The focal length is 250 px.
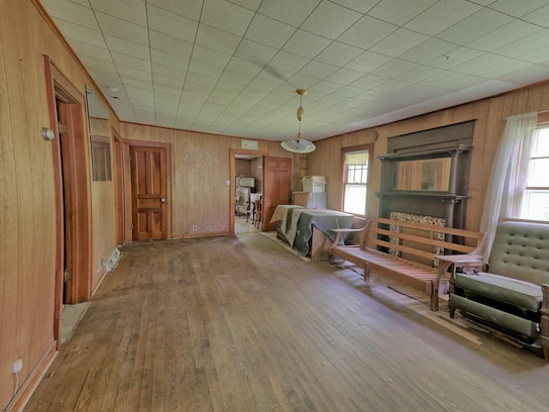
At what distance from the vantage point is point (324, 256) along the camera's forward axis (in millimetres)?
4423

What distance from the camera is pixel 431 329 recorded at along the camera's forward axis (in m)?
2.23

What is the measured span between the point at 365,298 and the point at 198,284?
2094mm

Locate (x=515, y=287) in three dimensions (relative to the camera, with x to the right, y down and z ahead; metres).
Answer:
(2.04, 0.69, 2.03)

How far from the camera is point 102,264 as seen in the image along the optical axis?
3.36 metres

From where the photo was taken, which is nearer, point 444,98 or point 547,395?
point 547,395

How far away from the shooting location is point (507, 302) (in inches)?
79.1

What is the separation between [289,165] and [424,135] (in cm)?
358

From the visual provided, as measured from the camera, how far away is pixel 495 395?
4.97ft

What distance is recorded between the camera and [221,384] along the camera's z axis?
1634 mm

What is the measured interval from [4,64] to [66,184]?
1456 millimetres

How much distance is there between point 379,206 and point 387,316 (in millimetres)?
2361

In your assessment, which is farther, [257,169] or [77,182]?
[257,169]

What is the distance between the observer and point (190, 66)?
251 cm

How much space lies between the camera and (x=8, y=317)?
135cm

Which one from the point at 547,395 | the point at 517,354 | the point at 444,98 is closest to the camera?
the point at 547,395

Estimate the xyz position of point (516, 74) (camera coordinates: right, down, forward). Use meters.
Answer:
(2.40, -1.31, 2.35)

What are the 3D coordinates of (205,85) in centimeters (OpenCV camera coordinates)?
(-83, -146, 299)

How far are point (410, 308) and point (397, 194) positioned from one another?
1976 millimetres

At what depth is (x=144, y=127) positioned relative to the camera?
5228mm

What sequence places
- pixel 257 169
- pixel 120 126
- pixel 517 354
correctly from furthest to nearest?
pixel 257 169
pixel 120 126
pixel 517 354

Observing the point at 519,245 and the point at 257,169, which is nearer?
the point at 519,245

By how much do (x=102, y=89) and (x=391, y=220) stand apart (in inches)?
175
